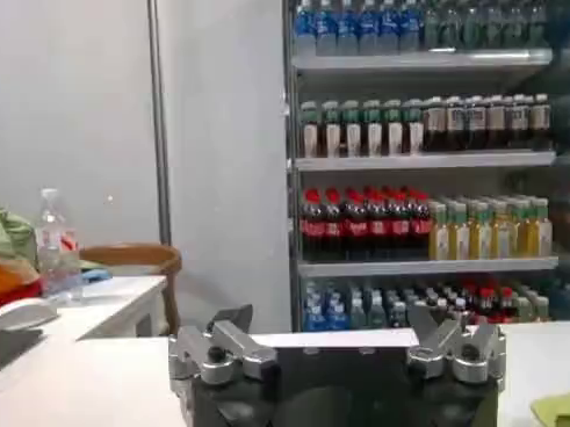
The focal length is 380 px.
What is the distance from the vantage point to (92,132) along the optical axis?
1.93 meters

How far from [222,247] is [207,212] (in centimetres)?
18.6

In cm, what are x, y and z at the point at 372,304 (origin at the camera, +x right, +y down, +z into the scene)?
(30.5, 31.7, 131.3)

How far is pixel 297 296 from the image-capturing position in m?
1.22

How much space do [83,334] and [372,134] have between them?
102.5 cm

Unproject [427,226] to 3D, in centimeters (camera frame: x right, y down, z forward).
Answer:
(49.3, 4.6, 128.9)

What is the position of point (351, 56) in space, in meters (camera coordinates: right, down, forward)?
(0.227, -0.532, 1.289)

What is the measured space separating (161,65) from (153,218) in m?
0.74

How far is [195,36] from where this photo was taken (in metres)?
1.86

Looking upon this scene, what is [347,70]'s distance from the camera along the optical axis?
131.8 centimetres

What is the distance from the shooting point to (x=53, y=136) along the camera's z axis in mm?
1946

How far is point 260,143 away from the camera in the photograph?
6.101ft

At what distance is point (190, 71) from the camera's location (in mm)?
1871

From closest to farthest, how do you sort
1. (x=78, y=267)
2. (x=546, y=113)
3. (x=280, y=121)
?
(x=78, y=267), (x=546, y=113), (x=280, y=121)

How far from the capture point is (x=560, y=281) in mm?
1275

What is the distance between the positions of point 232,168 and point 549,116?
4.351ft

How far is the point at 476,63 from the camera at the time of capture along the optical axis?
1.27m

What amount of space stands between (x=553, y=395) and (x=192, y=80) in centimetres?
185.6

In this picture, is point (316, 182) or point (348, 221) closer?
point (348, 221)

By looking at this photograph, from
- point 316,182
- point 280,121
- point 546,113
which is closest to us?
point 546,113

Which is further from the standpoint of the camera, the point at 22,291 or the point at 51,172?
the point at 51,172

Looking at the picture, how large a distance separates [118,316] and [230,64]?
1442 mm

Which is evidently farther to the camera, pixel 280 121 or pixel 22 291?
pixel 280 121
